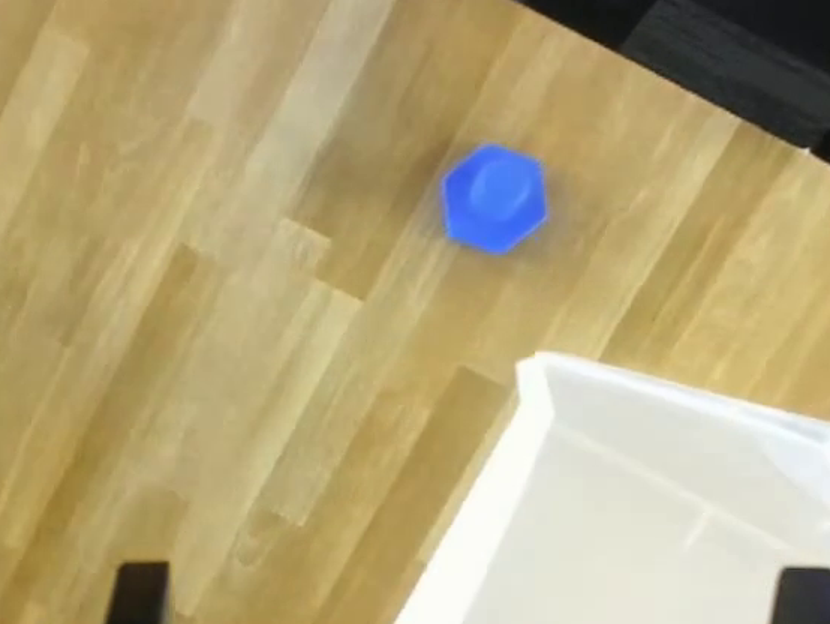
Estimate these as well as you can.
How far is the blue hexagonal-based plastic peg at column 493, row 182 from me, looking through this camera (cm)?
around 49.0 cm
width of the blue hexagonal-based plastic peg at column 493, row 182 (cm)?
around 4.9 cm
